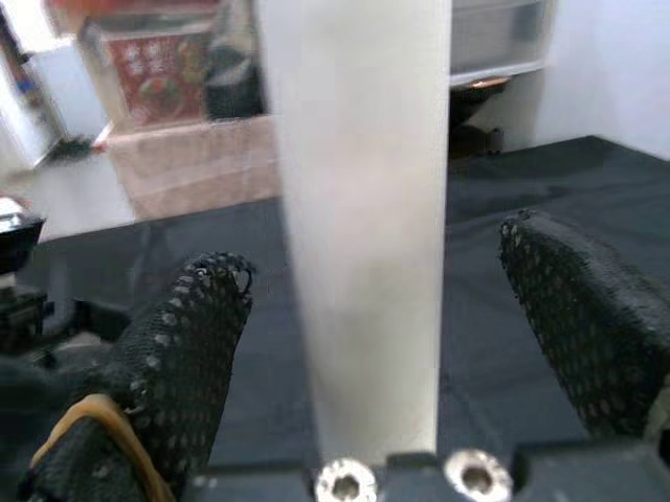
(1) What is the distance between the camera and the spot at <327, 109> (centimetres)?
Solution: Close to 7.3 cm.
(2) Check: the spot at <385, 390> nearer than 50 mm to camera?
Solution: nope
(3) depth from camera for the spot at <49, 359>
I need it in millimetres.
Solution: That's 271 mm.
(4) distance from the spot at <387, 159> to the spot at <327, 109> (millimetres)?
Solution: My estimate is 14 mm.
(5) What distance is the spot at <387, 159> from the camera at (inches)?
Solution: Estimated at 3.0 in.
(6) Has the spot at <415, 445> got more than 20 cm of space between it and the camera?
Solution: nope
